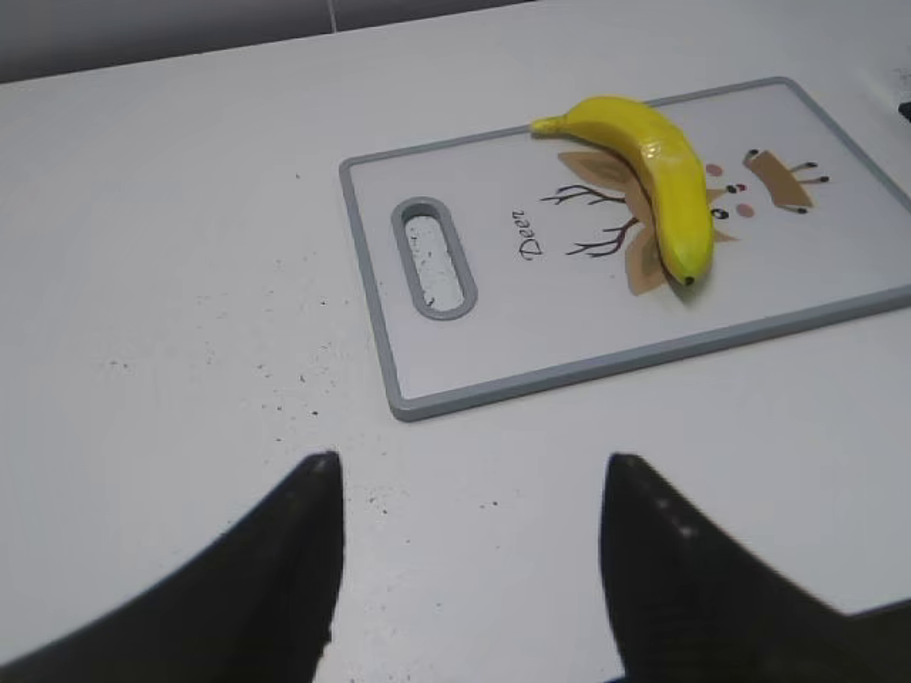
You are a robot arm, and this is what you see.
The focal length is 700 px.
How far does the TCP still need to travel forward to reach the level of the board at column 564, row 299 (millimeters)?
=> Close to 307 mm.
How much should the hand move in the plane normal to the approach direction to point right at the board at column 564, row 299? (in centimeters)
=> Go 6.1 cm right and 6.6 cm down.
